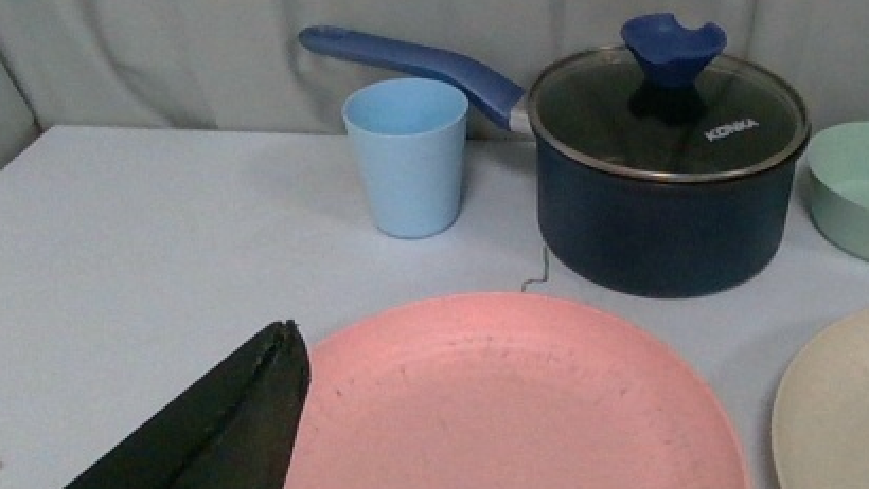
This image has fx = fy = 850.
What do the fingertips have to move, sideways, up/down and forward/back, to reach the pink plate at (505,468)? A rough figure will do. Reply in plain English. 3 centimeters to the left, 26 centimeters down and 19 centimeters forward in the hand's frame.
